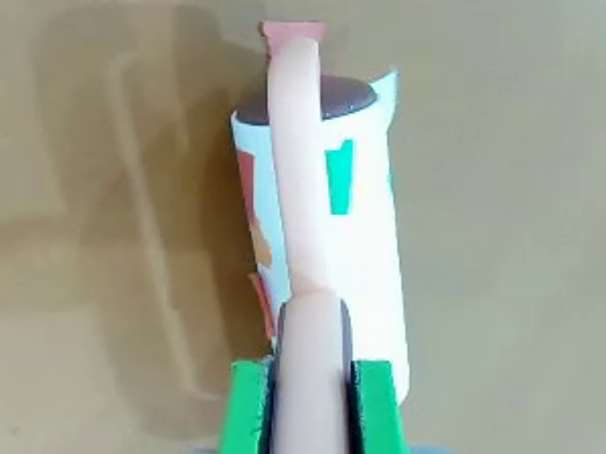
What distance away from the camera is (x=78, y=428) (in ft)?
0.650

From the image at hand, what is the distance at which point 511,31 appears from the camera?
1.015ft

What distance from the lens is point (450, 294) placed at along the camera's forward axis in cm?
31.2

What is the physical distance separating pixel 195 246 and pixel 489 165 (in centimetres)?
15.4

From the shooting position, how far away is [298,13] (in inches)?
8.86

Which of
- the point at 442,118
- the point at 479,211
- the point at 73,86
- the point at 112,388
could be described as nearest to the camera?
the point at 73,86

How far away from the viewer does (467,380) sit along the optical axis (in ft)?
1.101

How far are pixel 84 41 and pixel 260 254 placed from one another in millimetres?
73

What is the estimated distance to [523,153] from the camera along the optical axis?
1.094 ft

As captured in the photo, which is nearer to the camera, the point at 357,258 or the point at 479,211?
the point at 357,258

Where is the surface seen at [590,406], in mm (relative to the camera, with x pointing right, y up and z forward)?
(192, -120, 456)

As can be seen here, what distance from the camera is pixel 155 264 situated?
207 mm

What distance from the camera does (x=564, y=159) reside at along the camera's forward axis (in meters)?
0.362

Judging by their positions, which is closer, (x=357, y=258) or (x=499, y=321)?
(x=357, y=258)

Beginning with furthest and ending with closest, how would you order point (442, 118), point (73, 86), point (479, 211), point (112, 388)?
point (479, 211)
point (442, 118)
point (112, 388)
point (73, 86)

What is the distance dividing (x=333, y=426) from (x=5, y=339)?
9.7 centimetres

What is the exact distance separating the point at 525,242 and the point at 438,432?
0.101 metres

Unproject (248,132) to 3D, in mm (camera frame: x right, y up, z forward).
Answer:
(-14, 24, 184)

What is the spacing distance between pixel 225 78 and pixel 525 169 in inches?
7.06

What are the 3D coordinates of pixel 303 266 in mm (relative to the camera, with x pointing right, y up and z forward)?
(0, -9, 163)

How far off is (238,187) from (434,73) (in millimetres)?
102

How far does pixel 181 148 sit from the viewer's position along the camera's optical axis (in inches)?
8.10

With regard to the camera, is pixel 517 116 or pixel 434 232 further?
pixel 517 116
